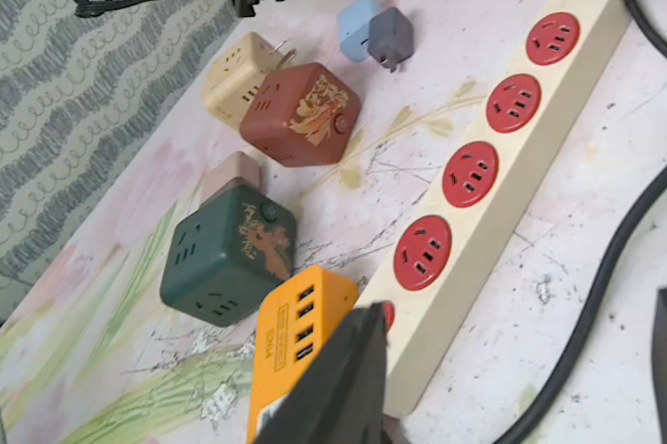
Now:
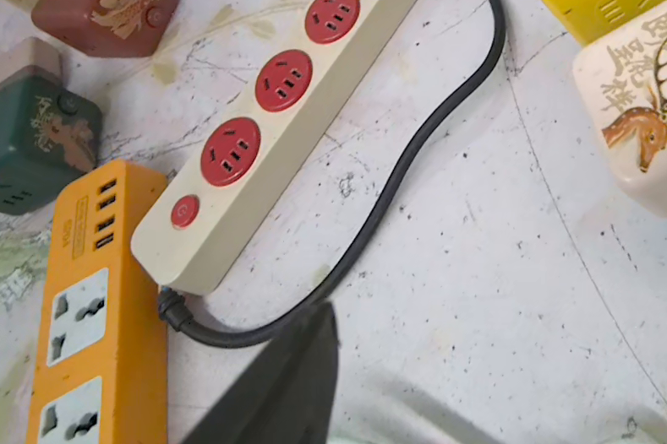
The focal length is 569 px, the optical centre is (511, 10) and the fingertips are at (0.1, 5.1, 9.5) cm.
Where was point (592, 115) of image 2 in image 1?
out of view
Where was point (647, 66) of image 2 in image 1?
out of view
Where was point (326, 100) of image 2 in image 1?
[516, 193]
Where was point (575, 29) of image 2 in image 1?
out of view
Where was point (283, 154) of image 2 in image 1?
[476, 253]
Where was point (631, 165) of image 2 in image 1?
out of view
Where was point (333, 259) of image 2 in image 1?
[539, 379]
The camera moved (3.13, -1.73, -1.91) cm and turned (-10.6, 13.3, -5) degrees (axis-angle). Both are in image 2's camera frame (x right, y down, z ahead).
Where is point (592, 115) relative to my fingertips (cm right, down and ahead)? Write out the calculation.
Match in image 1: out of view, so can't triangulate
Depth: about 20.7 cm
Right of the camera: about 2.9 cm
Down from the camera: about 3.6 cm
From the fingertips = (right, down, depth) - fingertips = (2.9, 3.6, 20.7) - (0.1, 5.1, 9.5) = (2.8, -1.5, 11.2) cm
Is that point where the fingertips would close? no
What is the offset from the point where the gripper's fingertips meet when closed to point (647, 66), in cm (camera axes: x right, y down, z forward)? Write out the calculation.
Match in image 1: out of view, so can't triangulate
Depth: about 20.4 cm
Right of the camera = (x - centre x) * depth / focal length = (647 - 511) * 20.4 / 569 = 4.9 cm
Down from the camera = (y - centre y) * depth / focal length = (66 - 10) * 20.4 / 569 = 2.0 cm
From the fingertips = (right, down, depth) - fingertips = (4.9, 2.0, 20.4) - (0.1, 5.1, 9.5) = (4.8, -3.1, 10.9) cm
Is that point where the fingertips would close? no
